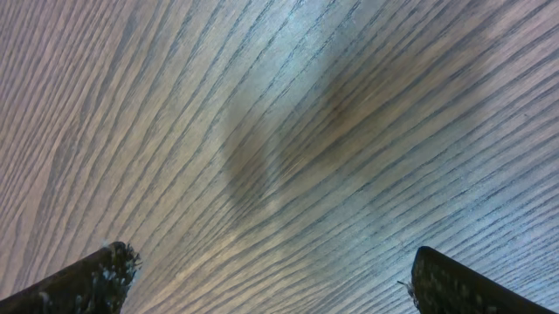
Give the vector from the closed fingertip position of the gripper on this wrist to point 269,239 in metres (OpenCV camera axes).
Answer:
(-0.004, 0.017, 0.080)

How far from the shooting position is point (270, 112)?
0.149 metres

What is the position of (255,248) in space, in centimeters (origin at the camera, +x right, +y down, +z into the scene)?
(-1.4, 5.8, 17.9)

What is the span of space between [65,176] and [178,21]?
0.461ft

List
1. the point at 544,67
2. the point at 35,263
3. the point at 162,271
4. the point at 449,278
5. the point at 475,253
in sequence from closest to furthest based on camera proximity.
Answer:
the point at 449,278 < the point at 544,67 < the point at 475,253 < the point at 162,271 < the point at 35,263

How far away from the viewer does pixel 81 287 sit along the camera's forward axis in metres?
0.068

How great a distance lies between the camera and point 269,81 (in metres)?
0.144

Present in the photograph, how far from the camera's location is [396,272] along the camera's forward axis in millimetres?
161

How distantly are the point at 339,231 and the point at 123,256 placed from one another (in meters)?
0.112

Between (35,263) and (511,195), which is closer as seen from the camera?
(511,195)

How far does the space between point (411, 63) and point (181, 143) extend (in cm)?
12.9

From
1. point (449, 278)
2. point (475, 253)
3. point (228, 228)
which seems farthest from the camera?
point (228, 228)

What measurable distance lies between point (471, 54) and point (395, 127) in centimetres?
4.3

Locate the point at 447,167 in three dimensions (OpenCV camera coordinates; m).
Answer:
(0.083, 0.006, 0.137)

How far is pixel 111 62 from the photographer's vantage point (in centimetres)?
16.2

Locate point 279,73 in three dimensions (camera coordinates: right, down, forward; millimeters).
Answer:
(1, -41, 142)

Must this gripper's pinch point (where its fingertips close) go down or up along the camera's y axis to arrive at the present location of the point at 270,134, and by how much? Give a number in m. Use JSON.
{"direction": "up", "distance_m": 0.046}

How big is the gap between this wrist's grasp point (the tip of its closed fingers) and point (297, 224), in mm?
73

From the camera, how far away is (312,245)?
0.169 metres

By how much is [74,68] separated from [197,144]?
0.089 meters

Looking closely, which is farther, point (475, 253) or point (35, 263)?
point (35, 263)

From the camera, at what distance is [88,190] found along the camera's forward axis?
0.198 meters

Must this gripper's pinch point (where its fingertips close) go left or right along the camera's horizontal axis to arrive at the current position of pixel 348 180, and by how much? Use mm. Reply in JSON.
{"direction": "right", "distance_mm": 38}

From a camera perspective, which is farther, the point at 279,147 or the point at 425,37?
the point at 279,147

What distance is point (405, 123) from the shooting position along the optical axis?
13.5cm

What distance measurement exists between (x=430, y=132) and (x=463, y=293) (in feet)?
0.270

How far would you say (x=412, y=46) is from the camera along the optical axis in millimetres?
124
